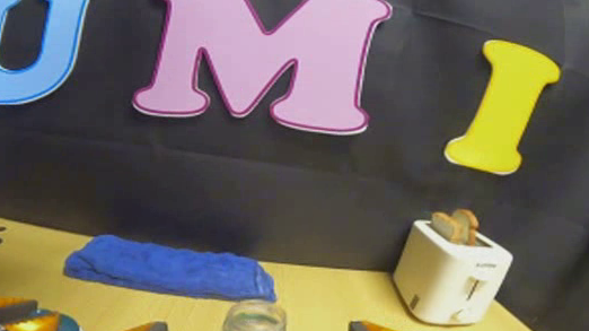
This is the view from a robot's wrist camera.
<question>From the viewpoint of this shot, is the spot at pixel (425, 124) under 1 m away? (Y/N)</question>
<answer>Y</answer>
<question>Find the distance between the spot at pixel (96, 130) and the camera. I need it in m.</question>
<answer>0.565 m</answer>
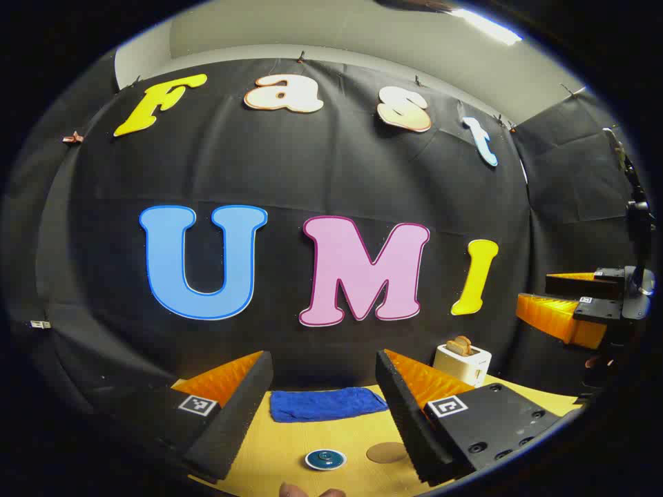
<question>From the viewpoint of this shot, is the blue cloth at pixel (327, 404) under 1 m away? (Y/N)</question>
<answer>Y</answer>
<question>Find the distance between the white toaster at pixel (463, 362) and the camera. I need it in m.</question>
<answer>0.499 m</answer>
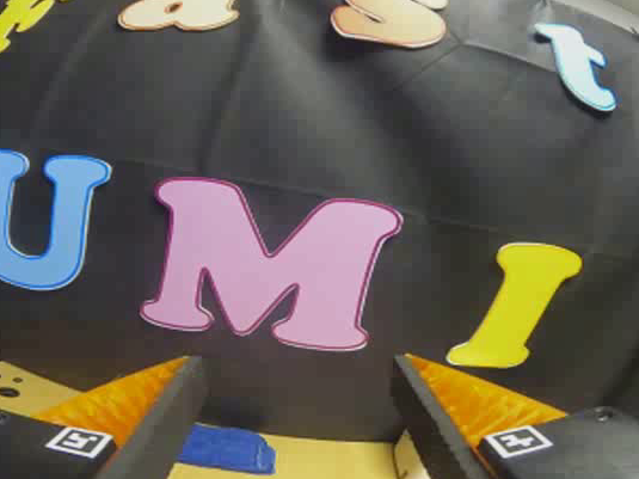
<question>From the viewpoint of this shot, is the cloth at pixel (226, 449) under 0.9 m away? (Y/N)</question>
<answer>Y</answer>
<question>Find the distance between the spot at pixel (161, 184) and the camera. I need it in m.</question>
<answer>0.587 m</answer>
